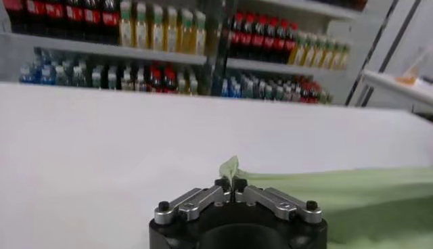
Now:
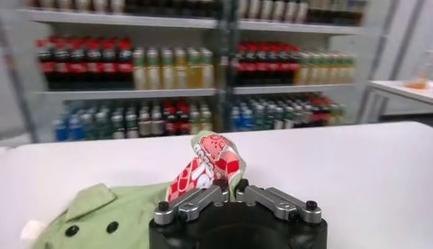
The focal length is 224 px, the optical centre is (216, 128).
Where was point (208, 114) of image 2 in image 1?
[196, 83]
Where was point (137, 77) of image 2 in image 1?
[122, 32]
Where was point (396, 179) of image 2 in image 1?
[388, 163]
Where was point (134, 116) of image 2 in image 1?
[115, 76]
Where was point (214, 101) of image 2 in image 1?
[203, 72]
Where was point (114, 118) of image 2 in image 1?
[92, 75]
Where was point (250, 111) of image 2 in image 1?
[240, 87]
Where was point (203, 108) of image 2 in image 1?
[191, 77]
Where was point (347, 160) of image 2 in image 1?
[341, 139]
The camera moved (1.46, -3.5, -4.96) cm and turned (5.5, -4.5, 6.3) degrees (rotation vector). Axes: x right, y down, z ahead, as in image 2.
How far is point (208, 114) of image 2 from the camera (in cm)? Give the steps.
Match in image 1: (196, 83)
Lens distortion: small
Without the rotation = (196, 83) rotated by (-5.5, 4.5, -6.3) degrees = (210, 107)
Shift in y = 107 - 114 = -7 px, too small to triangulate
Depth by eye ~ 134.7 cm
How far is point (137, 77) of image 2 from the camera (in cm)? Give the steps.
Match in image 1: (122, 32)
Lens distortion: small
Without the rotation = (122, 32) rotated by (-5.5, 4.5, -6.3) degrees = (137, 68)
Shift in y = 68 - 77 = -9 px, too small to triangulate
Depth by eye ~ 117.3 cm
